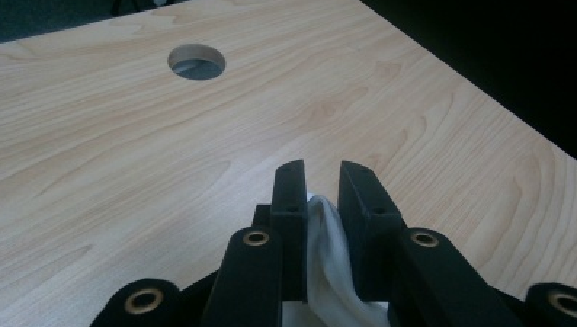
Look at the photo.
i need the depth for the spot at pixel (x=15, y=320)
Report lengths in centimetres.
Answer:
Roughly 15.3 cm.
i need the depth for the spot at pixel (x=294, y=90)
Report lengths in centimetres.
Answer:
Roughly 28.6 cm.
i need the depth for the spot at pixel (x=15, y=13)
Report lengths in centimetres.
Answer:
Roughly 122.9 cm.
i need the depth for the spot at pixel (x=414, y=191)
Report lengths in centimetres.
Answer:
Roughly 25.0 cm.
i need the depth for the spot at pixel (x=561, y=164)
Report lengths in centimetres.
Answer:
Roughly 30.8 cm.
i need the depth for the spot at pixel (x=262, y=162)
Report lengths in centimetres.
Answer:
Roughly 23.5 cm.
Check whether the distance from the camera to the spot at pixel (x=555, y=224) exceeds 10 cm. Answer yes or no.
Answer:
Yes.
